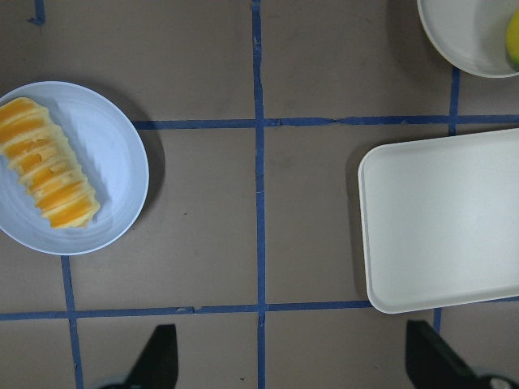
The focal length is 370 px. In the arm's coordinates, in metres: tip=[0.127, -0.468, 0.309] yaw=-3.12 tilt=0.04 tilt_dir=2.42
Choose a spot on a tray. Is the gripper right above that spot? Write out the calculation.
Tray: pixel (440, 198)
Spot straight below the gripper: (263, 210)
Gap right in the image ~ 0.226 m
Gap up in the image ~ 0.010 m
Image right, in the arm's axes = (cos(yaw), sin(yaw)) = (cos(-3.12), sin(-3.12)) = (-1.000, -0.022)
Image up, in the arm's axes = (-sin(yaw), cos(yaw)) = (0.022, -1.000)
Move = gap right * image right + gap up * image up = 0.226 * (-1.000, -0.022) + 0.010 * (0.022, -1.000) = (-0.226, -0.015) m
Target = tip + move = (0.127, -0.468) + (-0.226, -0.015) = (-0.099, -0.483) m
Length of the move = sqrt((-0.226)**2 + (-0.015)**2) = 0.226 m
Lined up (within 0.02 m)? 0.226 >= 0.02, so no
